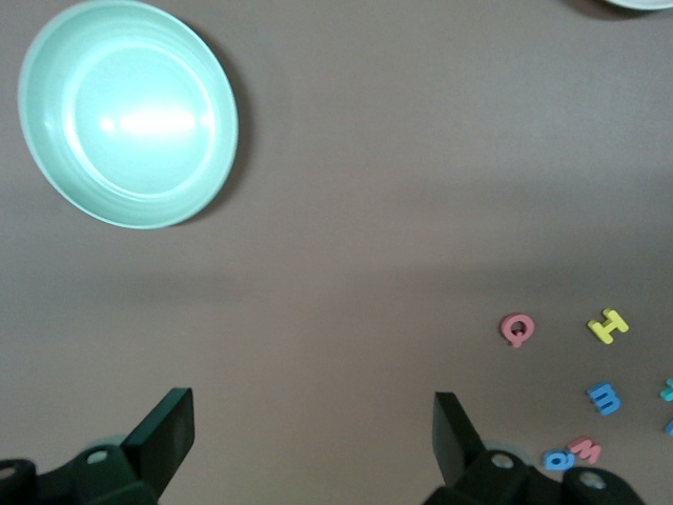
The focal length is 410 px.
### How much more distant than point x=23, y=39 is point x=624, y=297? Answer in centimetres. Format: JSON
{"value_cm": 6.1}

### closest to cam between point x=170, y=130 and point x=274, y=419? Format: JSON
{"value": "point x=170, y=130"}

### What's the camera's distance to point x=364, y=459? Answer in centimetres. Format: JSON
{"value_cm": 49.5}

### Tell me the distance from the camera to point x=357, y=424. Answer in centimetres. Format: JSON
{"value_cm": 48.2}

